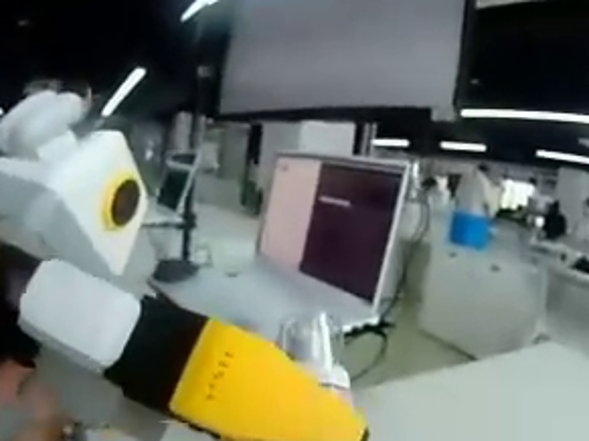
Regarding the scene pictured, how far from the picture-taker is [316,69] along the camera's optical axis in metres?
0.68

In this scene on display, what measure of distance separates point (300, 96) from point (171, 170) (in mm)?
994

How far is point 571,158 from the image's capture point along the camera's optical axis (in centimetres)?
428.5

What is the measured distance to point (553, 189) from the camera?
4198 millimetres

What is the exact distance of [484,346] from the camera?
2.53 meters

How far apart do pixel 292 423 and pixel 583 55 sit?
4.15 m

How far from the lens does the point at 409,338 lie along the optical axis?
118.52 inches

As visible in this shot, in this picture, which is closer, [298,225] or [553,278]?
[298,225]

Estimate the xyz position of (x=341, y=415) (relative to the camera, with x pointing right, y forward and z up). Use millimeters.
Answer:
(12, 103, -51)

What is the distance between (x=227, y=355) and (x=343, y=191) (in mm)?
643

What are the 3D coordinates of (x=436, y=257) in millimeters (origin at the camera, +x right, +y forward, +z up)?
(1052, 3070, -259)

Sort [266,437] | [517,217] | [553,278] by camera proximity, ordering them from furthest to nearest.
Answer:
[517,217] → [553,278] → [266,437]

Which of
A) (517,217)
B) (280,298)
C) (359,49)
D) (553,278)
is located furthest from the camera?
(517,217)

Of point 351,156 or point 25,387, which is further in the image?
point 351,156

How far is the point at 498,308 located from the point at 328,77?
2321mm

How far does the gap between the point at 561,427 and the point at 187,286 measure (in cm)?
71.2

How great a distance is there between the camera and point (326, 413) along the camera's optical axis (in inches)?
4.06

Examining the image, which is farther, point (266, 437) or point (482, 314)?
point (482, 314)

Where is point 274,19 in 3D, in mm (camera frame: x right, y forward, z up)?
(-43, 803, 411)

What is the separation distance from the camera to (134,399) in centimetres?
10.1

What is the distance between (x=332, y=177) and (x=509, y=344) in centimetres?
219.9

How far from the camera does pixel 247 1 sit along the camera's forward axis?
90.2 cm

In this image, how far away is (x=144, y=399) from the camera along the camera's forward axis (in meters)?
0.10
